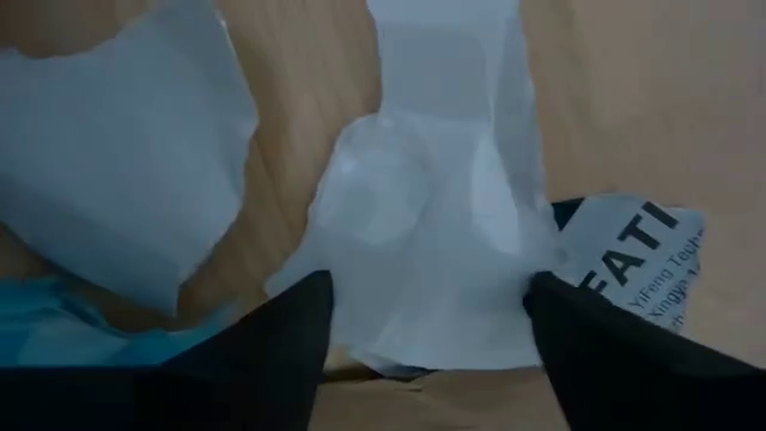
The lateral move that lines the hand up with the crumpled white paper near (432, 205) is 0.2 cm to the right.
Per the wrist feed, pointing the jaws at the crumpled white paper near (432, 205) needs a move up.
